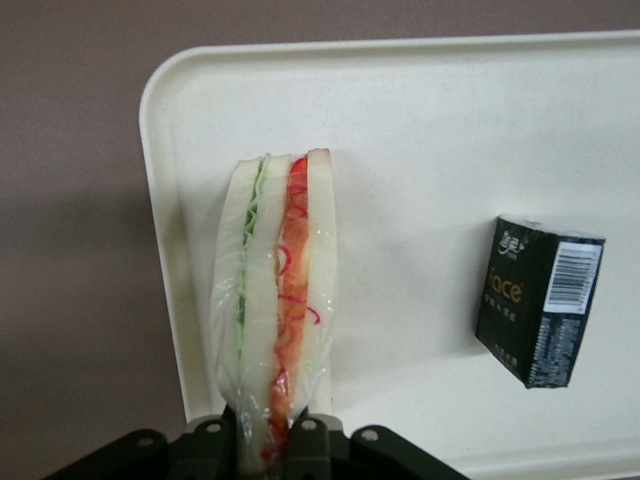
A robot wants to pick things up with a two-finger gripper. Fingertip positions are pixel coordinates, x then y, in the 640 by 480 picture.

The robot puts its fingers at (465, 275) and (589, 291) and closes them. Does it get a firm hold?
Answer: Yes

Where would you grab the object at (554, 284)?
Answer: [[499, 370], [524, 213]]

